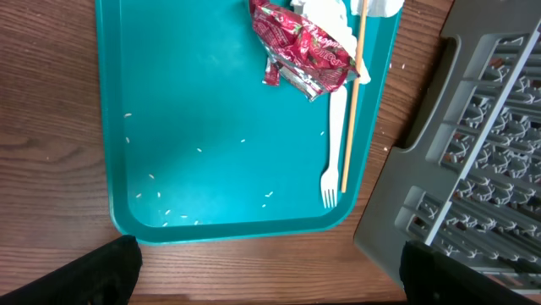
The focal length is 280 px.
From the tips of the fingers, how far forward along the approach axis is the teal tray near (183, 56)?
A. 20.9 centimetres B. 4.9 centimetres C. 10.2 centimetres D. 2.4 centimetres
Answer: A
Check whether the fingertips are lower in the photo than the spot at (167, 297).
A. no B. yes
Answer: A
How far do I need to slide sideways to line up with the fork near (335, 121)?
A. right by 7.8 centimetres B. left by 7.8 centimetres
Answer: A
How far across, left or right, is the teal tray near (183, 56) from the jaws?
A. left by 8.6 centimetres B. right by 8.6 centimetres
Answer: A
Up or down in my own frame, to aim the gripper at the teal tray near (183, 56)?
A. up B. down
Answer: A
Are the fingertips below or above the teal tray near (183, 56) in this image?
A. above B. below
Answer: B
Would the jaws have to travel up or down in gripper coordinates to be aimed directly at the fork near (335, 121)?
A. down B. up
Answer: A
